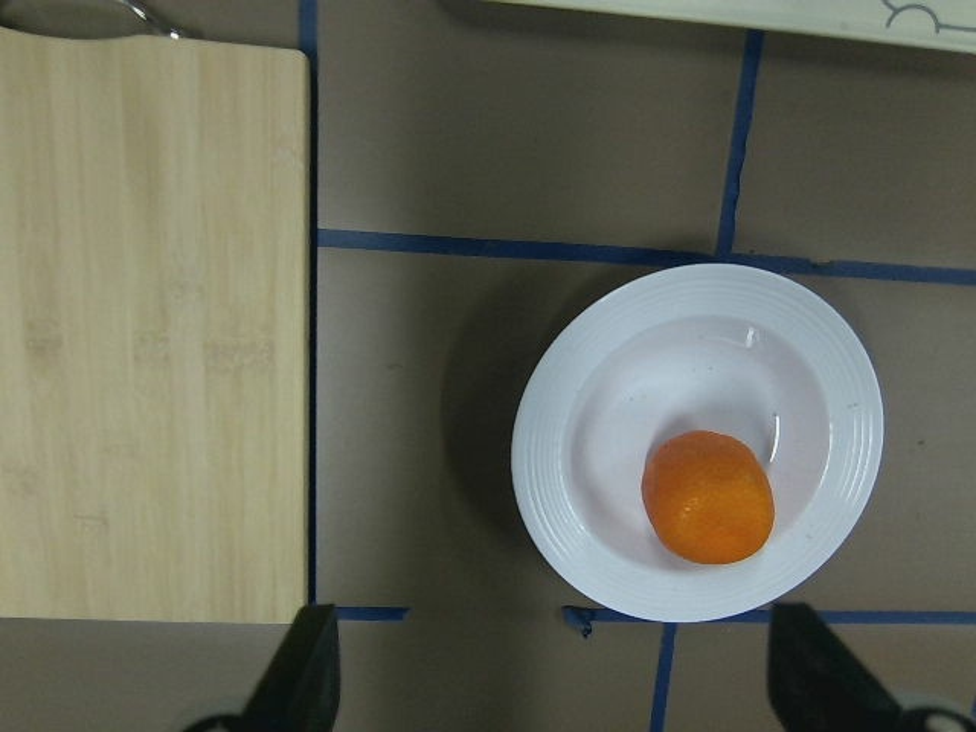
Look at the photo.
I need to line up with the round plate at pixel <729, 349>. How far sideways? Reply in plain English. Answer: To line the gripper up with the round plate at pixel <729, 349>, it needs to move 134 mm right.
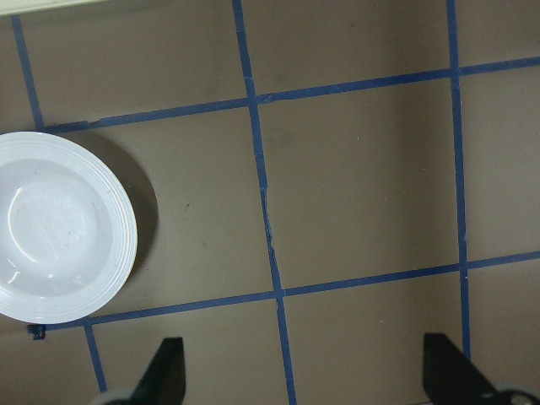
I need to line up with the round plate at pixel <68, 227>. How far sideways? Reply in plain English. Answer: To line the gripper up with the round plate at pixel <68, 227>, it needs to move 254 mm left.
